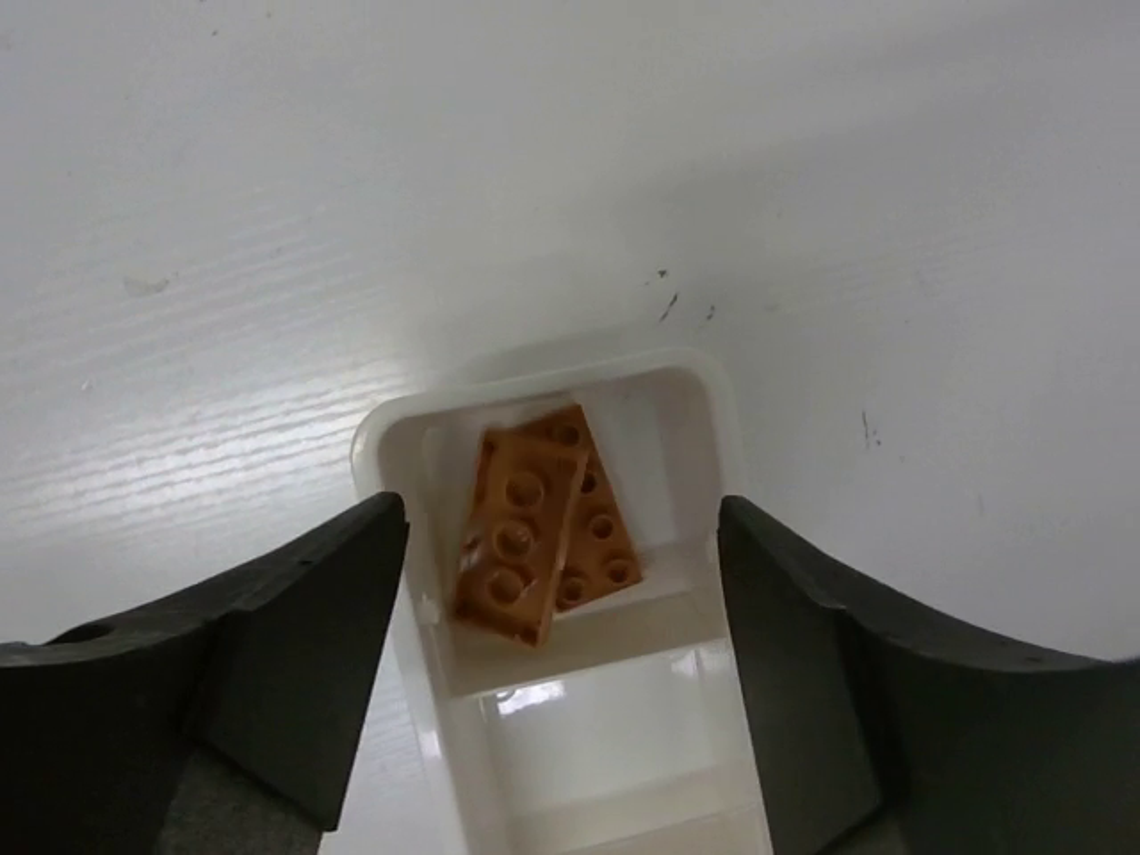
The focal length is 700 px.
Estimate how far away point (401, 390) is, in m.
0.233
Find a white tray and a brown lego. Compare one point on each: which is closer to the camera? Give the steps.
White tray: at (599, 740), depth ≈ 25.2 cm
Brown lego: at (528, 481), depth ≈ 21.6 cm
Comparison: 21.6 < 25.2
Closer: brown lego
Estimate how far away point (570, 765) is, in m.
0.252
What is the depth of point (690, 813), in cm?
26.0
